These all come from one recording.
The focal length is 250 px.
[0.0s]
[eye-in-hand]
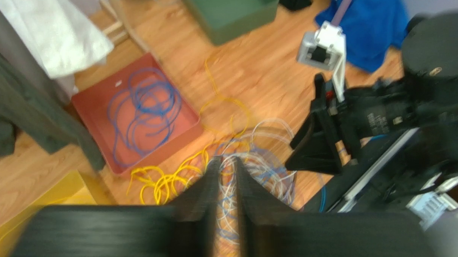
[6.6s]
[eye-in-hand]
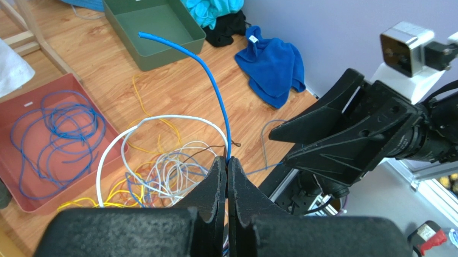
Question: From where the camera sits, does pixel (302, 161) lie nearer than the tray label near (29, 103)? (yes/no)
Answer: Yes

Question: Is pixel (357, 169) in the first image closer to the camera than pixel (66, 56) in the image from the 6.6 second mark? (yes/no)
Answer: Yes

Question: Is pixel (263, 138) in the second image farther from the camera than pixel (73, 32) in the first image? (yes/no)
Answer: Yes

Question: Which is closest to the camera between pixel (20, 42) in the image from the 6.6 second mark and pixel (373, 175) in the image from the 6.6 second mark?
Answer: pixel (20, 42) in the image from the 6.6 second mark

